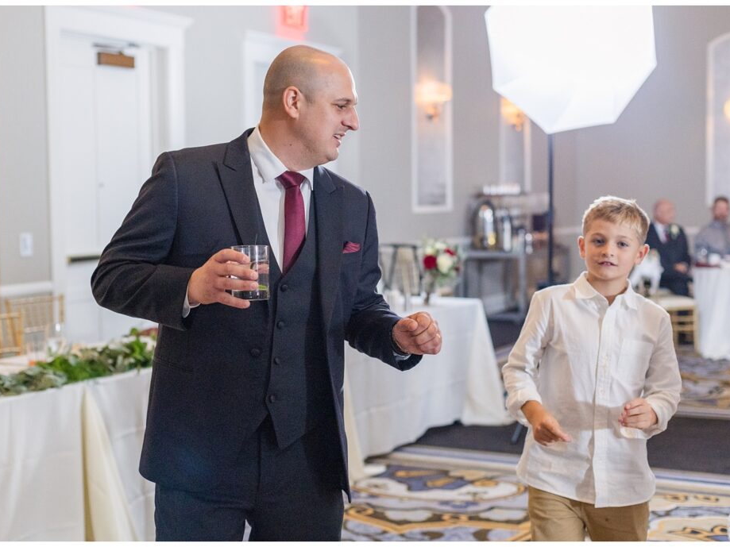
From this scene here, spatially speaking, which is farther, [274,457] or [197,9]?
[197,9]

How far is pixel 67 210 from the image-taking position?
6.14 metres

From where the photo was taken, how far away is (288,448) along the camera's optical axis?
1902 mm

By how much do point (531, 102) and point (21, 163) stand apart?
10.2 ft

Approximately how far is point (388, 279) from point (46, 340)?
5128 mm

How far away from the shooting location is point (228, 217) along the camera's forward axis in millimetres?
1880

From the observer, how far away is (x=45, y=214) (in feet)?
19.2

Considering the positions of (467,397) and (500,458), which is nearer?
(500,458)

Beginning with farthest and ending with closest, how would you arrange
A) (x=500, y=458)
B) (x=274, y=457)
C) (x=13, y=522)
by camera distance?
(x=500, y=458) → (x=13, y=522) → (x=274, y=457)

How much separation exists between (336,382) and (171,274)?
42 cm

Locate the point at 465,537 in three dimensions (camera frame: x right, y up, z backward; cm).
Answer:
(42, -110, -397)

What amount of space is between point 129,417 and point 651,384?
1.91m

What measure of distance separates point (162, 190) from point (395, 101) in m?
8.06

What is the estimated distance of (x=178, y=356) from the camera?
1887mm

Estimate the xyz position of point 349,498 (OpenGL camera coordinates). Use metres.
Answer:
(-0.03, -0.47, -1.99)

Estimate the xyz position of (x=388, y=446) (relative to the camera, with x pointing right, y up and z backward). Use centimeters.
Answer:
(13, -97, -531)

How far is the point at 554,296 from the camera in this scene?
2.66m

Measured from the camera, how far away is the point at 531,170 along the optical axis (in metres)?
13.1

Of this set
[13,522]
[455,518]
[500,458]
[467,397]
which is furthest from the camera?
[467,397]

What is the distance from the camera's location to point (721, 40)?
12940 mm

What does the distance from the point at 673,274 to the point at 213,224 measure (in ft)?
27.6

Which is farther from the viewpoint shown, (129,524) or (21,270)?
(21,270)

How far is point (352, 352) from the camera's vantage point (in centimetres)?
502
